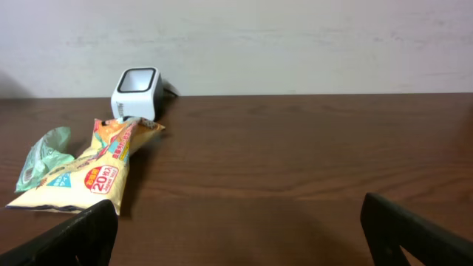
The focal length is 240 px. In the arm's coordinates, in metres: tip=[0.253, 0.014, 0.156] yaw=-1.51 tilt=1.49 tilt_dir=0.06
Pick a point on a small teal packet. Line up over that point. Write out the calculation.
Small teal packet: at (46, 157)
Where the gripper would land: below the picture
Error right in the picture ≈ -0.278 m
Error up in the picture ≈ 0.215 m
Picture right, in the arm's axes = (cos(yaw), sin(yaw)) = (cos(-1.51), sin(-1.51)) = (0.061, -0.998)
Picture up, in the arm's axes = (-sin(yaw), cos(yaw)) = (0.998, 0.061)
Move = error right · picture right + error up · picture up = -0.278 · (0.061, -0.998) + 0.215 · (0.998, 0.061) = (0.198, 0.291) m
Goal = tip + move = (0.253, 0.014) + (0.198, 0.291) = (0.451, 0.305) m
Length of the move = √(0.198² + 0.291²) = 0.352 m
Lined up to begin with (within 0.02 m)? 0.352 ≥ 0.02, so no
